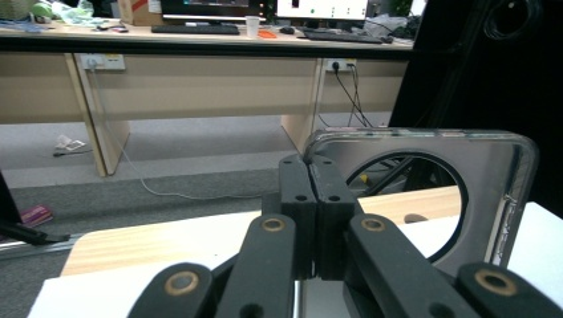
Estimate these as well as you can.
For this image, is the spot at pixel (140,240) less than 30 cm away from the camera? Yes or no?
no
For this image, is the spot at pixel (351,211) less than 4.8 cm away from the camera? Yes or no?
no
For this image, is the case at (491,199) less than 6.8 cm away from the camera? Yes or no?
no
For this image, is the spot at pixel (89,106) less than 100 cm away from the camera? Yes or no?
no
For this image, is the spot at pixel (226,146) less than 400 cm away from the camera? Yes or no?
yes
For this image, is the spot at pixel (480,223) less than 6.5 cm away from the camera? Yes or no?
no
